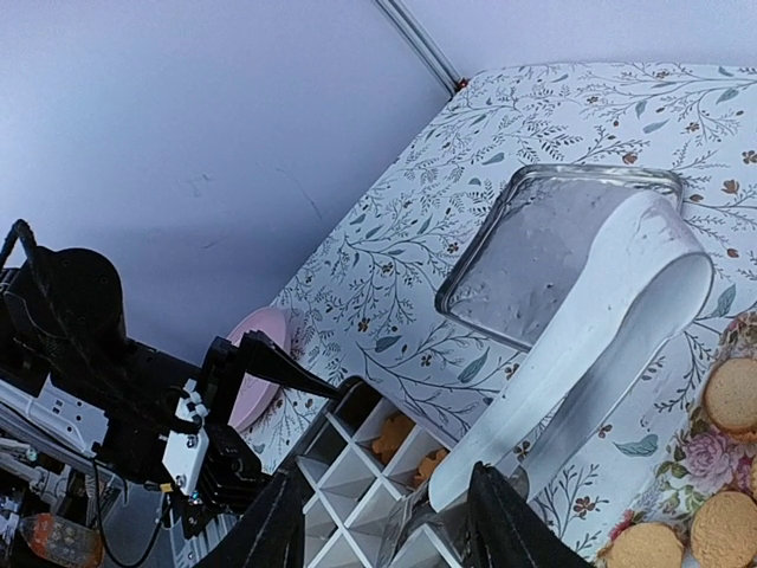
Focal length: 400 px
required lateral move for the floral tray at (705, 462) = right
the floral tray at (705, 462) distance from viewpoint (cm) = 15.4
lateral gap from the jaws to the metal tray at (498, 292) (cm; count right as positive) = 10.0
forward reach from the fingertips to the metal tray at (498, 292) (cm) = 23.5
vertical error from the gripper's centerline to the floral tray at (705, 462), wrist view (cm; positive means down) = 6.7
